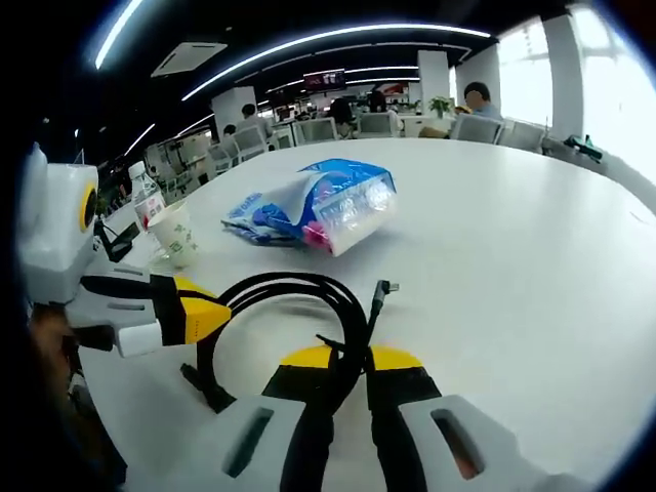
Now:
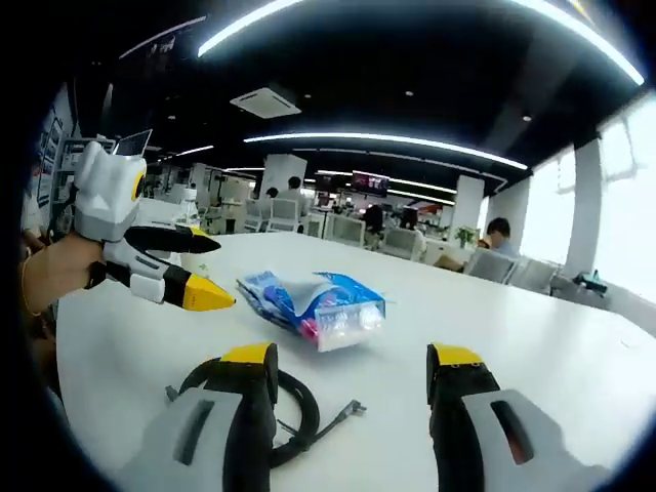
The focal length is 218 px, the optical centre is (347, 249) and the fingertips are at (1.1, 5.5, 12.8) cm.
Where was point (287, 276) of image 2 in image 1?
[271, 186]
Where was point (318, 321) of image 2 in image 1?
[321, 220]
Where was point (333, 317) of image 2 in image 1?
[337, 209]
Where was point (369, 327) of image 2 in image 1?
[382, 208]
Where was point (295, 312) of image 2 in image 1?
[292, 221]
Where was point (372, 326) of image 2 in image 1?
[384, 206]
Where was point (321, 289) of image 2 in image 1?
[311, 182]
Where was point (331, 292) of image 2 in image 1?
[324, 181]
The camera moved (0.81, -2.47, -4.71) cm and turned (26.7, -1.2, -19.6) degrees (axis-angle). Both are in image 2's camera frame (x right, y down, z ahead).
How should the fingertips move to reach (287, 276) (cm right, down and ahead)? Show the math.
Match in image 1: (271, 186)
Lens distortion: small
With the camera's turn undone = (271, 186) rotated by (-26.7, 1.2, 19.6) degrees = (287, 268)
Parallax in y = 268 - 276 = -8 px, too small to triangulate
Estimated depth: about 29.2 cm
Right of the camera: about -8.3 cm
Down from the camera: about 3.7 cm
Offset = (right, down, depth) - fingertips = (-8.3, 3.7, 29.2) - (1.1, 5.5, 12.8) = (-9.4, -1.8, 16.4) cm
Between the fingers? no
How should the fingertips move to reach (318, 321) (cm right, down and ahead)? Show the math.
Match in image 1: (321, 220)
Lens distortion: small
With the camera's turn undone = (321, 220) rotated by (-26.7, 1.2, 19.6) degrees = (318, 316)
Parallax in y = 316 - 321 = -5 px, too small to triangulate
Estimated depth: about 22.7 cm
Right of the camera: about -3.1 cm
Down from the camera: about 7.8 cm
Offset = (right, down, depth) - fingertips = (-3.1, 7.8, 22.7) - (1.1, 5.5, 12.8) = (-4.2, 2.3, 9.9) cm
Between the fingers? no
